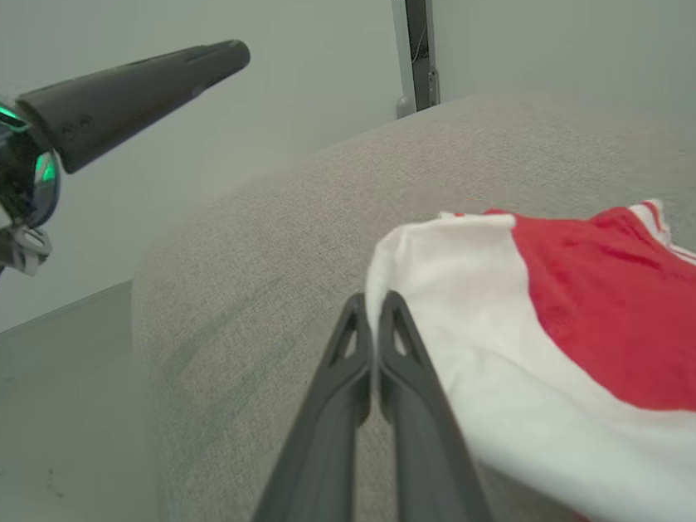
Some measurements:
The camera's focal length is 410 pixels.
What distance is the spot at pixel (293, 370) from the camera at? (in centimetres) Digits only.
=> 22.5
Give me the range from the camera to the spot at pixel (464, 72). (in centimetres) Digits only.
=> 94.1
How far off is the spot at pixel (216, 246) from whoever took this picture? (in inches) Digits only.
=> 13.4
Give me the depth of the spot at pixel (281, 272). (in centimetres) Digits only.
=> 29.1
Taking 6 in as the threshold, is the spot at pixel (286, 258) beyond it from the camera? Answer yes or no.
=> yes
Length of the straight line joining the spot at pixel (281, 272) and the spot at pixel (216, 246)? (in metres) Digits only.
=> 0.082
